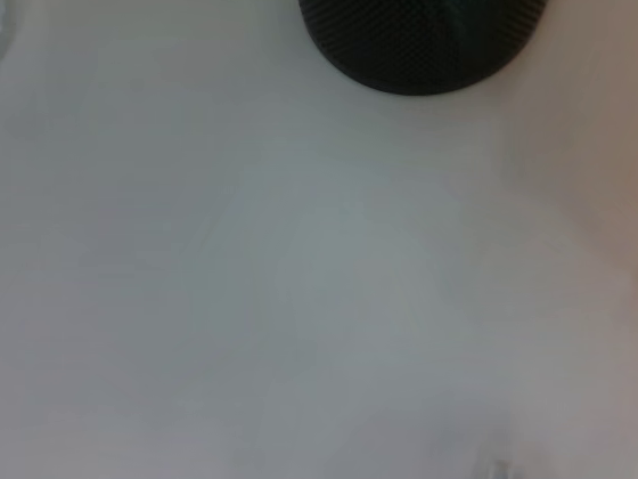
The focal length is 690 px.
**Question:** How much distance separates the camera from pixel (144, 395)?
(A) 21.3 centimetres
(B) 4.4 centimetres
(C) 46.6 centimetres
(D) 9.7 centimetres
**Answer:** (A) 21.3 centimetres

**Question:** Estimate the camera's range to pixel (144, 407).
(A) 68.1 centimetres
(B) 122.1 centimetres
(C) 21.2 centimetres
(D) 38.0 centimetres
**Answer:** (C) 21.2 centimetres

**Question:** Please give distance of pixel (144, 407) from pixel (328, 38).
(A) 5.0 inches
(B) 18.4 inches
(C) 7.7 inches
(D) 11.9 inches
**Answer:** (A) 5.0 inches

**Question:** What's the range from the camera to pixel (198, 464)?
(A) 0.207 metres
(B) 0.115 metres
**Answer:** (A) 0.207 metres

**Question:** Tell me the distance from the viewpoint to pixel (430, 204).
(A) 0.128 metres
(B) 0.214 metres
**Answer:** (B) 0.214 metres

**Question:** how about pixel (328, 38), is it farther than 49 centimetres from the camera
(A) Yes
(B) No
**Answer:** (B) No

